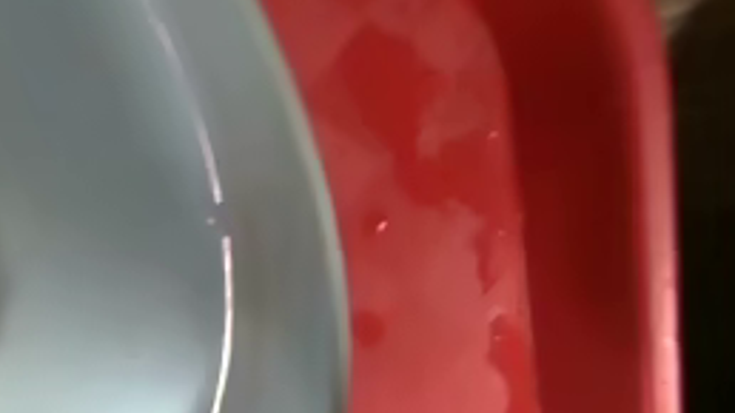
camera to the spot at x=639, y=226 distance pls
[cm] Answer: ~11.0 centimeters
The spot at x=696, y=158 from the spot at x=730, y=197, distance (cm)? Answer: ~0.7 centimeters
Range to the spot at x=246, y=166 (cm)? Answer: ~11.3 centimeters
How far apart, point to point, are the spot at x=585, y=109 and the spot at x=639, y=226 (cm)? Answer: ~1.5 centimeters
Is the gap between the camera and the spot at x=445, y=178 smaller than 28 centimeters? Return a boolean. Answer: true
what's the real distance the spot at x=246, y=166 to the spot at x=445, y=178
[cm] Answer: ~2.5 centimeters
